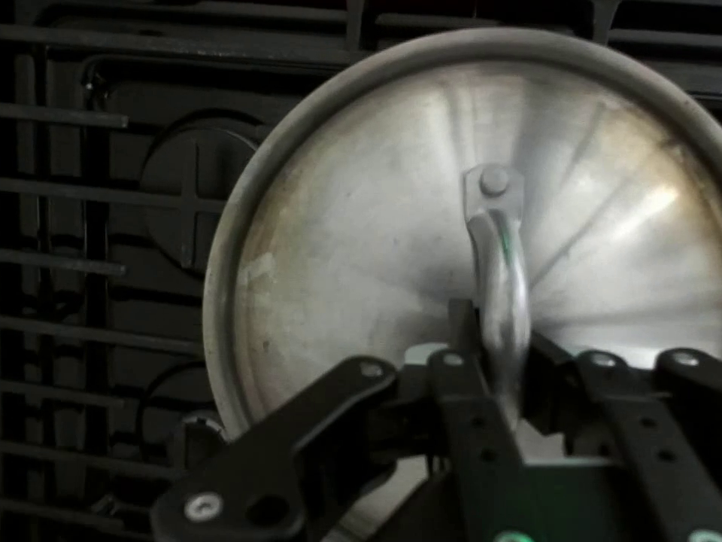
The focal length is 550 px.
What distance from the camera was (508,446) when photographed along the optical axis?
0.090 m

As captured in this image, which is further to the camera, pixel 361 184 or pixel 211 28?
pixel 211 28

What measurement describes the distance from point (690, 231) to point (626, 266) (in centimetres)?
2.6

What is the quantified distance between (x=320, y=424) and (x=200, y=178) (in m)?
0.338

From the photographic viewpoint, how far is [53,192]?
402mm

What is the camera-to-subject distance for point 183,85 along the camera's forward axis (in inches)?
16.72

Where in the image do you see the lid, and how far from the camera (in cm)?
(374, 226), 18.9 cm

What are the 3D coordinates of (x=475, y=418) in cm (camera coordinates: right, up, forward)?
(2.0, -2.6, 9.8)

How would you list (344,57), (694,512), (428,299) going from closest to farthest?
(694,512) < (428,299) < (344,57)

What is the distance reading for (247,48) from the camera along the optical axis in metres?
0.352

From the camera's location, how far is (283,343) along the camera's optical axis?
0.646 ft

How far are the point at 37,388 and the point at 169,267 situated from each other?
141 mm

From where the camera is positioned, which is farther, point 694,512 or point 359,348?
point 359,348

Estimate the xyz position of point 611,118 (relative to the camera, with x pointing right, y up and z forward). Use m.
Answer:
(0.082, 0.050, 0.180)

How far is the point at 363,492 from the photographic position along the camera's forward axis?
0.394ft

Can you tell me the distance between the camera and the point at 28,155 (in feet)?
1.372

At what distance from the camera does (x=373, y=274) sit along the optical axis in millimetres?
188

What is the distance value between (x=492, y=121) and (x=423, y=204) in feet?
0.117
